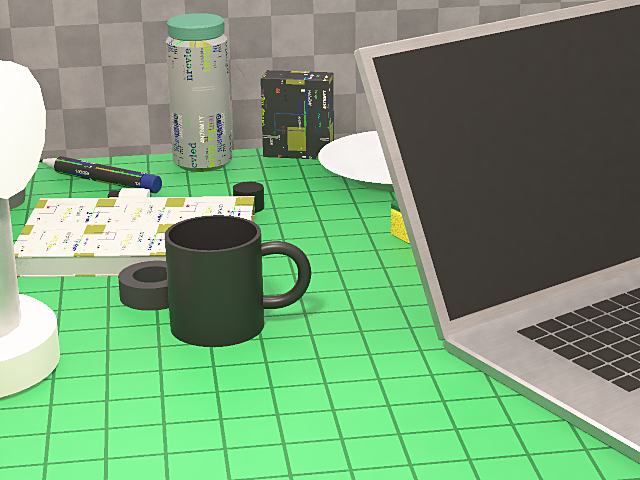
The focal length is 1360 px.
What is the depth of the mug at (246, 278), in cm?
101.5
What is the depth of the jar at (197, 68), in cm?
133.4
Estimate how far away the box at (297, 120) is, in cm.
139.1
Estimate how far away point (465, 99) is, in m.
1.038
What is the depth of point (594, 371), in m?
0.939
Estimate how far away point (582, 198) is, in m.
1.080
